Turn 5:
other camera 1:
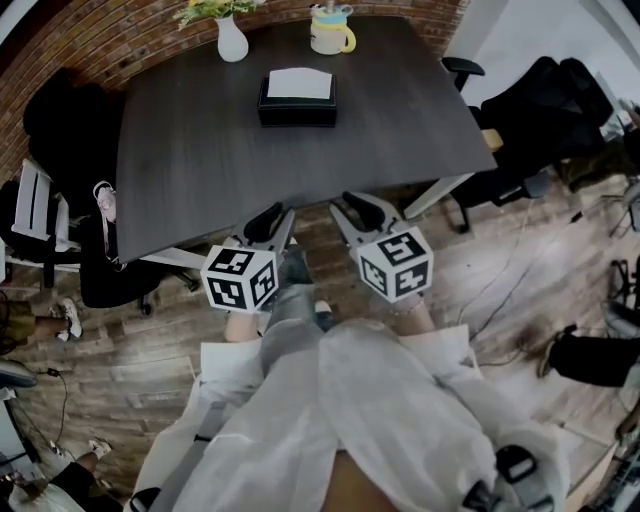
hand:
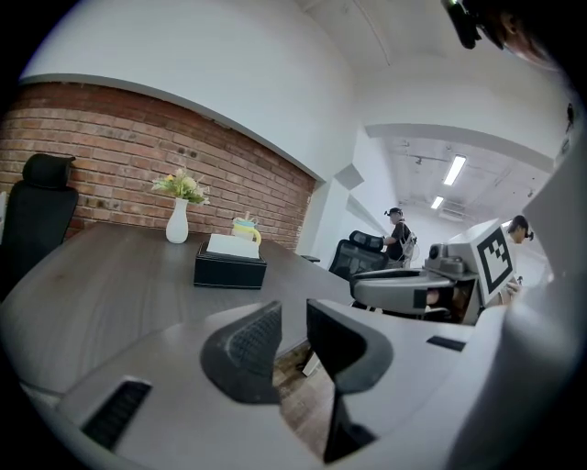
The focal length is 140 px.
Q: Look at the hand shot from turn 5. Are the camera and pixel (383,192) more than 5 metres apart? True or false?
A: false
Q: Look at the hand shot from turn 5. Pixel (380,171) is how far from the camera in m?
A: 2.35 metres
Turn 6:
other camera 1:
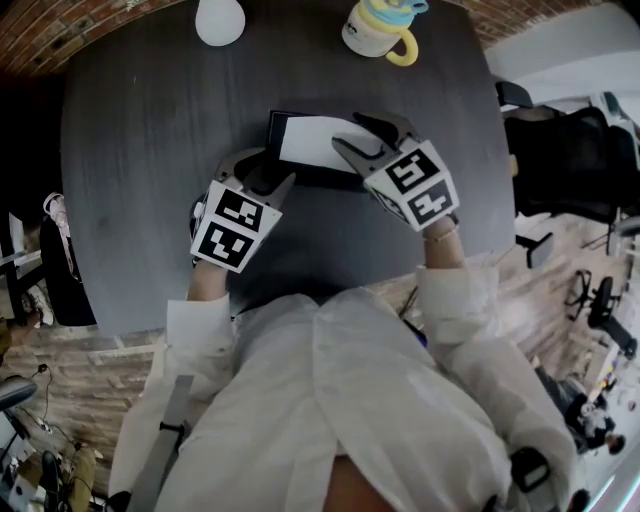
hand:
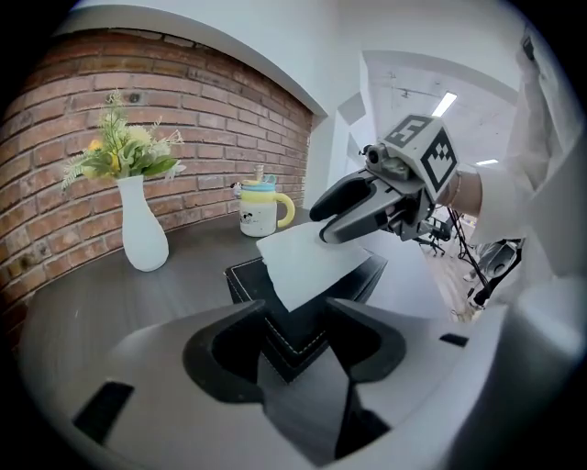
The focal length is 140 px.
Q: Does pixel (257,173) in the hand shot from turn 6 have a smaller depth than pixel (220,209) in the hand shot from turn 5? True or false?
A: true
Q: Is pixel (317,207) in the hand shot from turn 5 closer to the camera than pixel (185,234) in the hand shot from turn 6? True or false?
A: false
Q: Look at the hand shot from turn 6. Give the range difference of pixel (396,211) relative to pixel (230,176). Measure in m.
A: -0.41 metres
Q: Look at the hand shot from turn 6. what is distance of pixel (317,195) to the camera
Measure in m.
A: 1.10 metres
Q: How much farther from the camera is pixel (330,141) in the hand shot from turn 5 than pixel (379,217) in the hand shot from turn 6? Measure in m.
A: 1.02 metres
